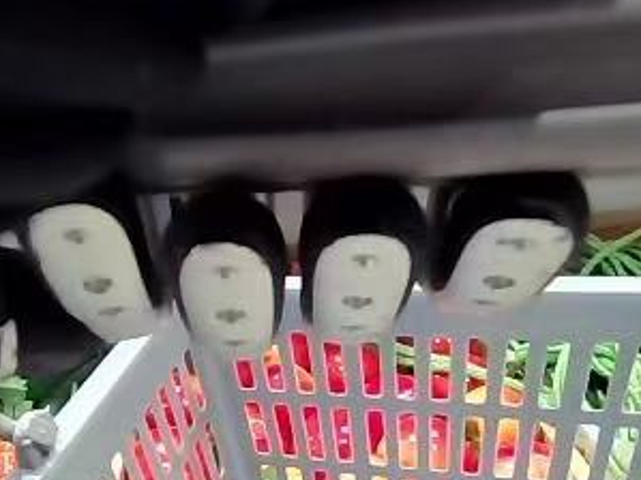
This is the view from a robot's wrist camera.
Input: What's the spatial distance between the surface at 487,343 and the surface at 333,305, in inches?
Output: 8.9in
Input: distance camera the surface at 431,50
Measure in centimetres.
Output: 6.9cm
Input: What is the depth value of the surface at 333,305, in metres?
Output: 0.088m
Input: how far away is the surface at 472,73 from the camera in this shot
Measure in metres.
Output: 0.071m
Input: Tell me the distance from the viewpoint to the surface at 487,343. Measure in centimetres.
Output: 29.9cm
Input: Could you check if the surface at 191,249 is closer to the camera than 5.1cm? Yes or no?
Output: no
